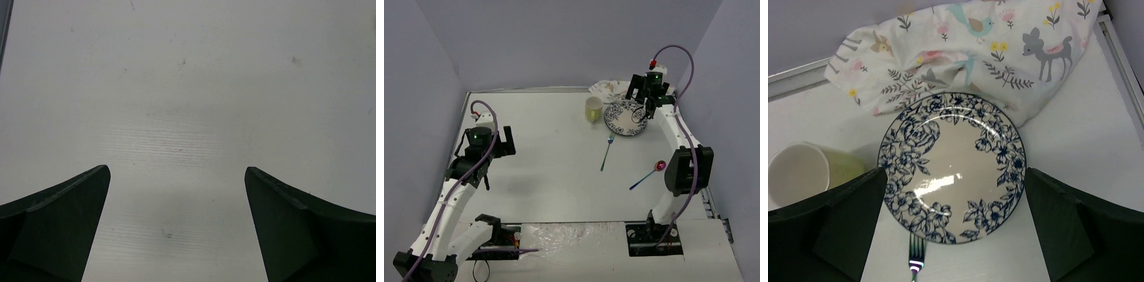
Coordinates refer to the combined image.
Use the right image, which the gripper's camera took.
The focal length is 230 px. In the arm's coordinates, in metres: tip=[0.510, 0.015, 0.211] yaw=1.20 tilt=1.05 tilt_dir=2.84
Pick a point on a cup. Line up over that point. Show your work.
Cup: at (796, 173)
Going straight down, the gripper lands at: (972, 179)
Error right in the image ≈ -0.200 m
Error up in the image ≈ 0.005 m
Image right, in the arm's axes = (cos(yaw), sin(yaw)) = (cos(1.20), sin(1.20)) = (0.362, 0.932)
Image up, in the arm's axes = (-sin(yaw), cos(yaw)) = (-0.932, 0.362)
Move = error right · image right + error up · image up = -0.200 · (0.362, 0.932) + 0.005 · (-0.932, 0.362) = (-0.077, -0.185) m
New position = tip + move = (0.510, 0.015) + (-0.077, -0.185) = (0.433, -0.170) m
Length of the move = √((-0.077)² + (-0.185)²) = 0.200 m
Lined up before the move (within 0.02 m)? 0.200 ≥ 0.02, so no
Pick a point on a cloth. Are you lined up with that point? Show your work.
Cloth: at (968, 47)
Going straight down, the gripper lands at: (972, 179)
Error right in the image ≈ -0.003 m
Error up in the image ≈ 0.210 m
Image right, in the arm's axes = (cos(yaw), sin(yaw)) = (cos(1.20), sin(1.20)) = (0.362, 0.932)
Image up, in the arm's axes = (-sin(yaw), cos(yaw)) = (-0.932, 0.362)
Move = error right · image right + error up · image up = -0.003 · (0.362, 0.932) + 0.210 · (-0.932, 0.362) = (-0.197, 0.073) m
New position = tip + move = (0.510, 0.015) + (-0.197, 0.073) = (0.313, 0.088) m
Length of the move = √((-0.197)² + 0.073²) = 0.210 m
Lined up (within 0.02 m)? 0.210 ≥ 0.02, so no
